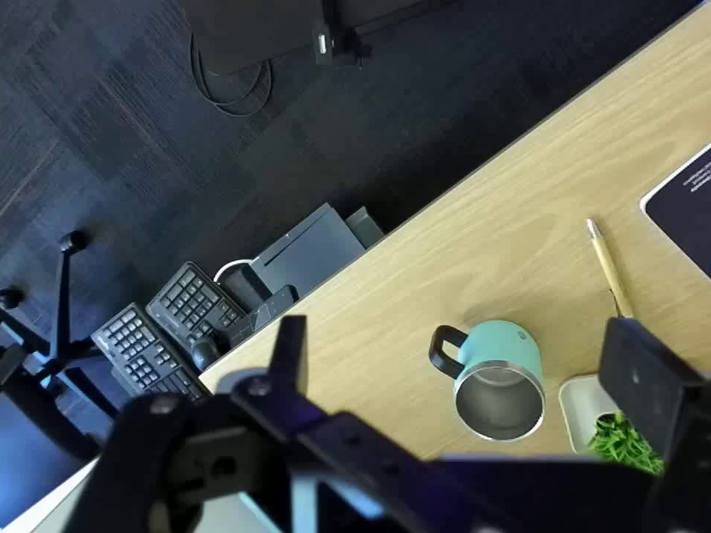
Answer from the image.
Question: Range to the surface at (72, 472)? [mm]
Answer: 1380mm.

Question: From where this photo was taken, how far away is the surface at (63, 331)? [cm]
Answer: 178.0cm.

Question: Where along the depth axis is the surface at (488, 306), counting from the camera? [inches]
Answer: 25.0in.

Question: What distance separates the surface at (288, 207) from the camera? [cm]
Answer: 159.7cm.

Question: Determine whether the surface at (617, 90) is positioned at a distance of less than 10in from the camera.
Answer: No.

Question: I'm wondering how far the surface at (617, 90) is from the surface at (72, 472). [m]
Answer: 1.469m.

